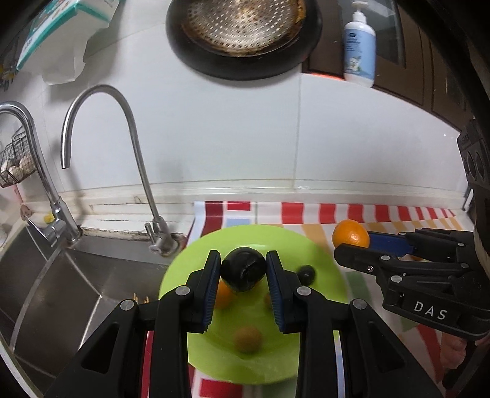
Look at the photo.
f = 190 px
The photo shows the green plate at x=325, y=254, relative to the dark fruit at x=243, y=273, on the right.
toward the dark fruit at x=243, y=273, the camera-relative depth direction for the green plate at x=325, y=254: closer
